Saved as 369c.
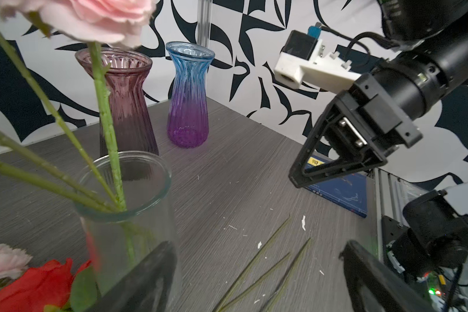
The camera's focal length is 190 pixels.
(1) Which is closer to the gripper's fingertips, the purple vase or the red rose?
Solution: the red rose
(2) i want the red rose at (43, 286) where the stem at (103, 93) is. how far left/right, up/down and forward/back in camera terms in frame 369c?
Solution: 4.6 in right / 6.7 in up / 2.7 in back
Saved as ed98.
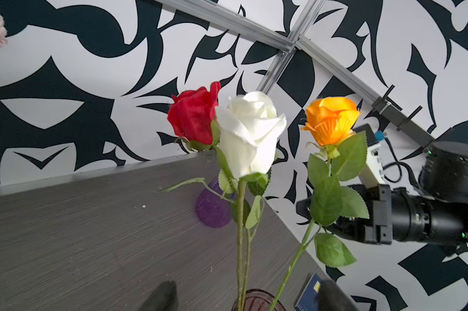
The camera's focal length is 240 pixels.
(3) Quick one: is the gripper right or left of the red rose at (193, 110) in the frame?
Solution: right
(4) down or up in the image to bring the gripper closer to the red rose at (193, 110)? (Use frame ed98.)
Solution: up
